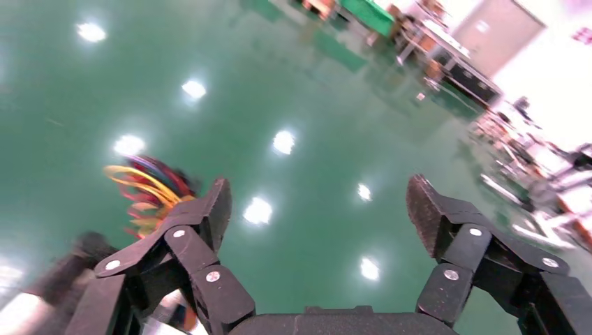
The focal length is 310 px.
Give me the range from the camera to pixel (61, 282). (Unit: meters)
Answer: Its depth is about 0.304 meters.
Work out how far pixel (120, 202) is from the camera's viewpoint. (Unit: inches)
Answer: 53.5 inches, roughly.
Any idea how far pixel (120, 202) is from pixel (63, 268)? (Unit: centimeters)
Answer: The distance is about 118.8 centimeters.
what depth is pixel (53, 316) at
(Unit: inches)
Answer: 12.4 inches or so.
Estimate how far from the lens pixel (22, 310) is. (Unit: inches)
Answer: Maybe 10.9 inches.
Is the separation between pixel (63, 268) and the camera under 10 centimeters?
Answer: no
